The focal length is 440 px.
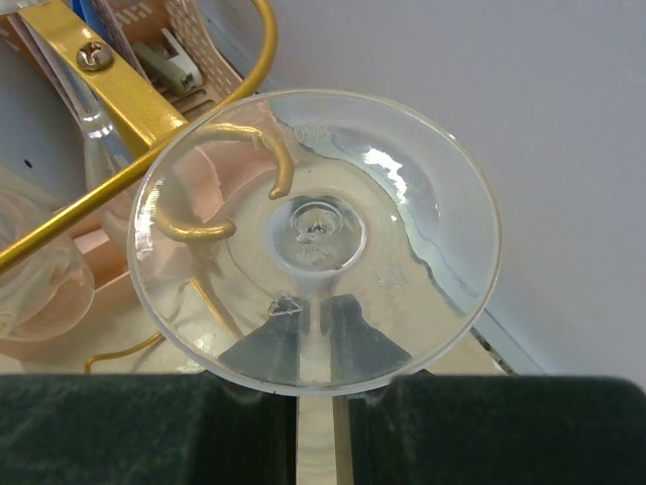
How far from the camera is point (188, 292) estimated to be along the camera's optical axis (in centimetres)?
9.7

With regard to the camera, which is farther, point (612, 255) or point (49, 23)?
point (612, 255)

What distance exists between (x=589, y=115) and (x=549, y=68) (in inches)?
1.30

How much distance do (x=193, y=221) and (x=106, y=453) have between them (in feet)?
0.258

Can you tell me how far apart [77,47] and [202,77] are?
466 millimetres

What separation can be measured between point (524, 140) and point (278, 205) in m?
0.221

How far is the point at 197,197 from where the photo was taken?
10.8 cm

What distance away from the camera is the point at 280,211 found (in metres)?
0.112

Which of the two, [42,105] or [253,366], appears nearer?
[253,366]

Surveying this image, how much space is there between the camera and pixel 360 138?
0.393ft

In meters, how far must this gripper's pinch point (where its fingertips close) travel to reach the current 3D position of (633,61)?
0.182

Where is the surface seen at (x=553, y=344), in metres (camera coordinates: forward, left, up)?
(0.374, -0.198, -0.087)

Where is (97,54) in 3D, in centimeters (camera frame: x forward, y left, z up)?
(12.4, 6.4, 5.3)

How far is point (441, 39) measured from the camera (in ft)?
0.938

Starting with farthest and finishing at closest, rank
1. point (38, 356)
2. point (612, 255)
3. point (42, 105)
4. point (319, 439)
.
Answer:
point (42, 105) > point (38, 356) > point (319, 439) > point (612, 255)

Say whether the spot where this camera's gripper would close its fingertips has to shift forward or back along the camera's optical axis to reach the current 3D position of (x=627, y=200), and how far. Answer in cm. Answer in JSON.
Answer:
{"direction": "forward", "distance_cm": 9.0}

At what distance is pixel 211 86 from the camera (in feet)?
1.808

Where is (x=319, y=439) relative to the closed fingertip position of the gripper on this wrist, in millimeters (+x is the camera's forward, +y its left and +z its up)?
(224, 1, -151)

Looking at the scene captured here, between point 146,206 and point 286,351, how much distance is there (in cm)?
4.7

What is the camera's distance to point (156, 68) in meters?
0.547

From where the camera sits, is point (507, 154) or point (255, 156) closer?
point (255, 156)

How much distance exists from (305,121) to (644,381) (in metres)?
0.325

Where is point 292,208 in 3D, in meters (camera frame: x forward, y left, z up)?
(0.113, 0.008, 0.009)

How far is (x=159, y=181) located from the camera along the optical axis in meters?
0.104

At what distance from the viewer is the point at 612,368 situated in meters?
0.325

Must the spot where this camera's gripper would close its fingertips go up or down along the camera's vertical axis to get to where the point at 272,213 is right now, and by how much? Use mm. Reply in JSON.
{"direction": "up", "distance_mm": 25}

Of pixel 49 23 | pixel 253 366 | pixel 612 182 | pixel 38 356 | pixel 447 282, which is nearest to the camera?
pixel 253 366
